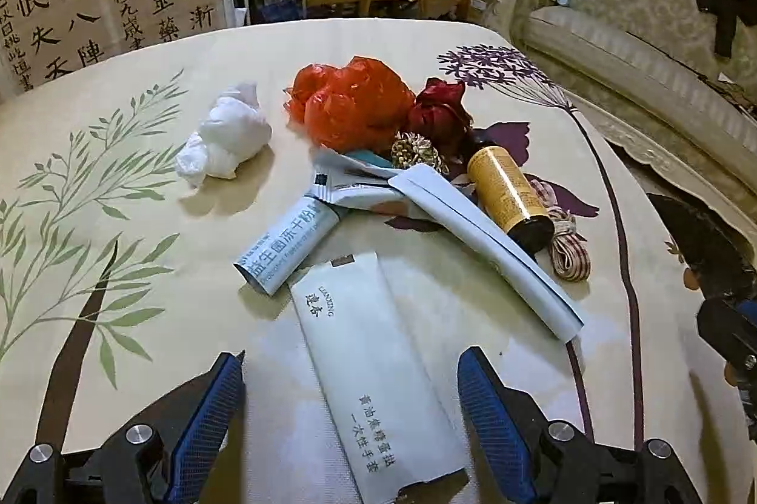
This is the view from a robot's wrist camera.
Tell me if the white tissue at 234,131 is up or down from the white packet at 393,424 in this photo.
Up.
If the white tissue stays put, which way does the orange plastic bag at 352,107 go to reach it, right or left?
Left.
Please state how far the orange plastic bag at 352,107 has to travel left/right, up/down and forward/back, in directions relative to the camera, to get to the white packet at 393,424.
Right: 1.1 cm, down: 12.1 cm and back: 6.3 cm.
